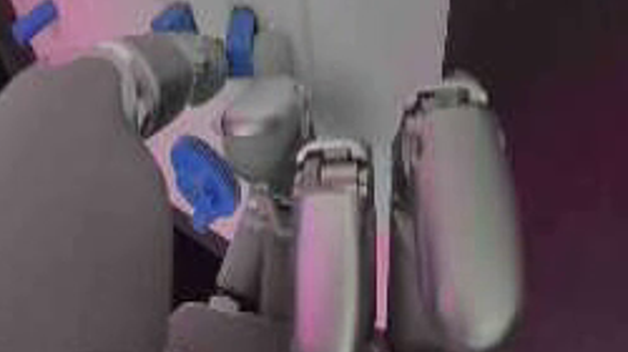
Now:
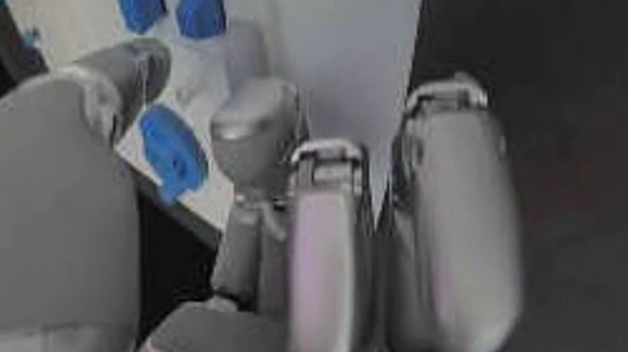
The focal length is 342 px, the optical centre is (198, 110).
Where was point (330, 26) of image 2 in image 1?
[363, 54]
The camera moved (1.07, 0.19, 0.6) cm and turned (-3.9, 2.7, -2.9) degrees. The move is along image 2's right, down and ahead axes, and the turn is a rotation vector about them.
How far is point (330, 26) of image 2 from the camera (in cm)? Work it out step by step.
Same point in image 1: (363, 54)
Lens distortion: too large to triangulate
Depth by eye: about 11.6 cm
